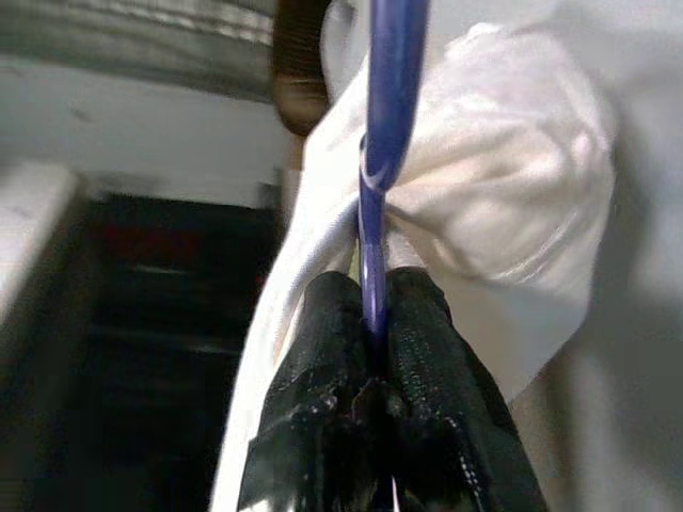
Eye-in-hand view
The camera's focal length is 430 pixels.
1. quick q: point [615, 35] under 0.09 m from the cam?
no
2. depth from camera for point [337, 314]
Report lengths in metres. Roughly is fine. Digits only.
0.07
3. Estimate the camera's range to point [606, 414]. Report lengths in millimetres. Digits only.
169
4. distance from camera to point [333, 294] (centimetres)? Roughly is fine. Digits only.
8
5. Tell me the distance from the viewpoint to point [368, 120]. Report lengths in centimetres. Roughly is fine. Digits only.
7
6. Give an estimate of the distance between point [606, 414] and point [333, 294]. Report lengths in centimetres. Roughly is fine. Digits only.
15
